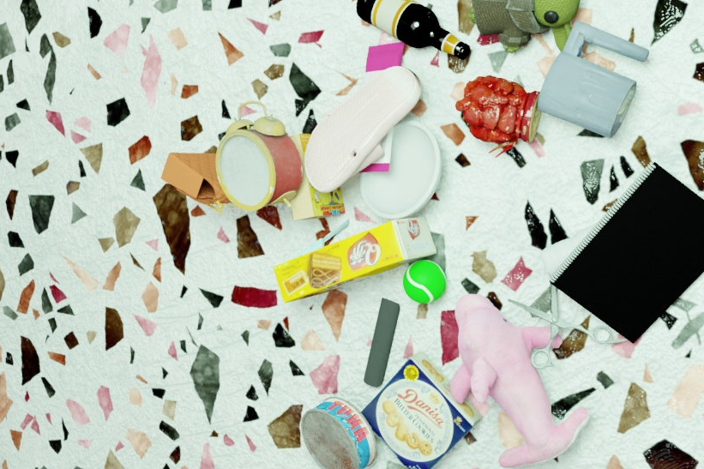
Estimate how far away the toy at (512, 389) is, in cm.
110.8
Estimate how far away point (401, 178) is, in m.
1.151
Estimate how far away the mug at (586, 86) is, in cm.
102.3
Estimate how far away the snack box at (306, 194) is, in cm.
122.9
